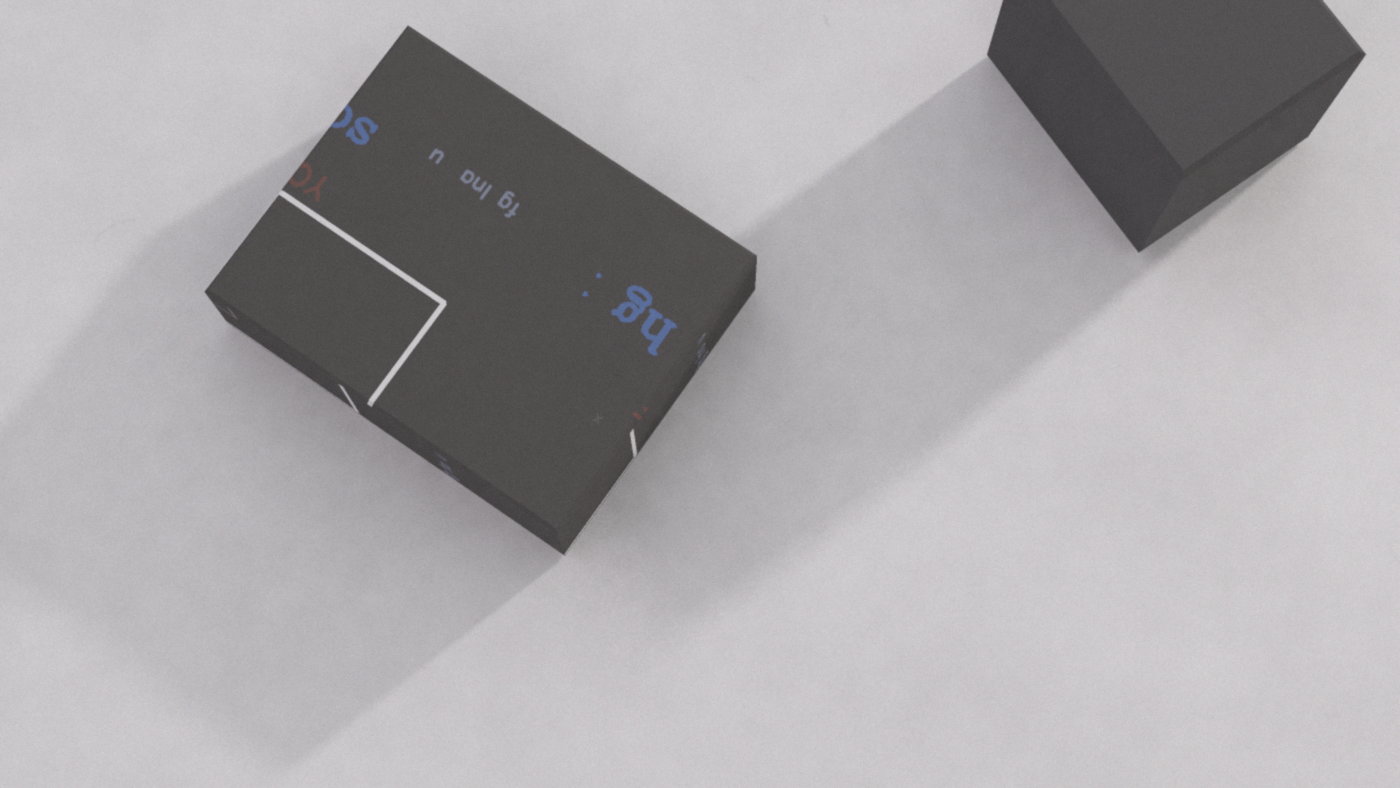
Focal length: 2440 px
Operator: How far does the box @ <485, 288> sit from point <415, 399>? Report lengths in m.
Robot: It comes to 0.027 m.
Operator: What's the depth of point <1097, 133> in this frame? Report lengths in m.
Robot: The camera is 0.499 m from point <1097, 133>.
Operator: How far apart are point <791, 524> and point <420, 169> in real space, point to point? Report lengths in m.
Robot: Looks like 0.106 m.
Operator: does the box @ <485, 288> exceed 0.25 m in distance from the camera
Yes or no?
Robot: Yes.
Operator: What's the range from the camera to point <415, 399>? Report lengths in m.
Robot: 0.488 m, roughly.
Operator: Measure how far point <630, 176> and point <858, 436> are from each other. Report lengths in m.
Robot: Looks like 0.073 m.
